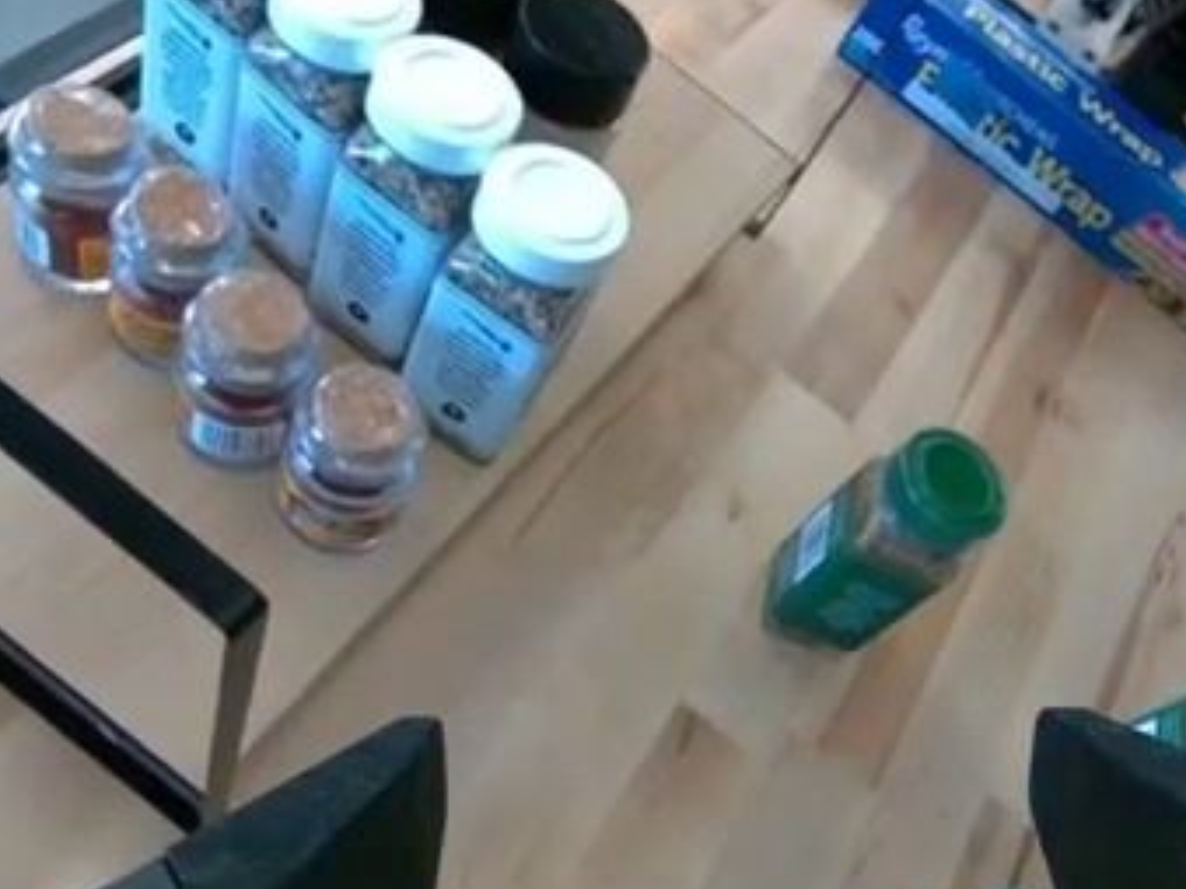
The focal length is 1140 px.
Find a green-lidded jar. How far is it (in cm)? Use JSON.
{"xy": [869, 558], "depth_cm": 41.8}
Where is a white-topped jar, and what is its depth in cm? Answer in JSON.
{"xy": [425, 145], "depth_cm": 32.6}
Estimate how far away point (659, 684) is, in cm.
44.8
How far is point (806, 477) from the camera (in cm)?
52.5
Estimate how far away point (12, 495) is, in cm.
34.4
